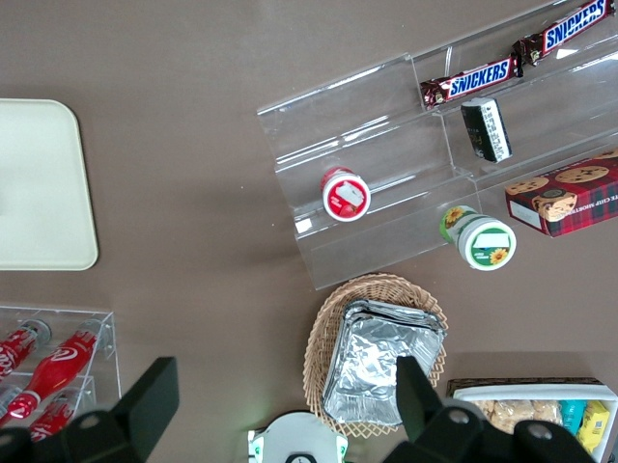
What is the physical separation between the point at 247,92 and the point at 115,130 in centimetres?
20.1

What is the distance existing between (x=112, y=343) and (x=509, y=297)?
0.682 metres

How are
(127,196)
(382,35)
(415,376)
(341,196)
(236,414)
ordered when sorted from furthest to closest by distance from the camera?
(236,414) > (127,196) > (382,35) > (341,196) > (415,376)

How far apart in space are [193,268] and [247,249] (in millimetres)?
95

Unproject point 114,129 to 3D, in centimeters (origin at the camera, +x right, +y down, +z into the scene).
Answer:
(-29.0, -14.4, 55.8)

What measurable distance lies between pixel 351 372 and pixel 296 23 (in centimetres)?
51.5

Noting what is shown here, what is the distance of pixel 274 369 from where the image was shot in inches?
27.04

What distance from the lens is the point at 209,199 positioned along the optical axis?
0.592 metres

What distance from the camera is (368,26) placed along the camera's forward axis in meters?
0.529

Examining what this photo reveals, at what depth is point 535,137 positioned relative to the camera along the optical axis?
0.575 meters

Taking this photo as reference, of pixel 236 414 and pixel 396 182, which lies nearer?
pixel 396 182

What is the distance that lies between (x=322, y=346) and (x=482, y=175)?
37.2cm

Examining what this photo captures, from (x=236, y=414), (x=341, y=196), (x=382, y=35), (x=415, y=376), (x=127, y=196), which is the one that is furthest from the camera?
(x=236, y=414)

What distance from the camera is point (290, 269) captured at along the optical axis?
2.081 ft

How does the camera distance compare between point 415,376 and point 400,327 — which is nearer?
point 415,376

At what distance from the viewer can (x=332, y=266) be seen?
51.2 cm

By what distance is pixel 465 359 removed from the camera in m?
0.691

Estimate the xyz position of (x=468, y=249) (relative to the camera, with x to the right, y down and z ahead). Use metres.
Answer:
(0.150, 0.020, 0.375)

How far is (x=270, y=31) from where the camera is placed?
20.61 inches

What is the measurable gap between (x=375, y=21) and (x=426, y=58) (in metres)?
0.087

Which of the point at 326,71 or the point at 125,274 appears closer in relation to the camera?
the point at 326,71

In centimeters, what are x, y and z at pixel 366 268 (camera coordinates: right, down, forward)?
(6.9, 5.3, 51.2)

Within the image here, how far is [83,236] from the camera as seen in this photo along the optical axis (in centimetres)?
60.0
